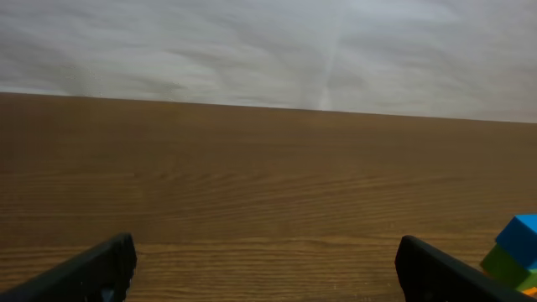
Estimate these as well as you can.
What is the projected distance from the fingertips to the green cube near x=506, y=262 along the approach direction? 0.092 meters.
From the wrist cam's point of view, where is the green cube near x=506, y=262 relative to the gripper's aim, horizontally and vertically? Right by 0.196 meters / down by 0.104 meters.
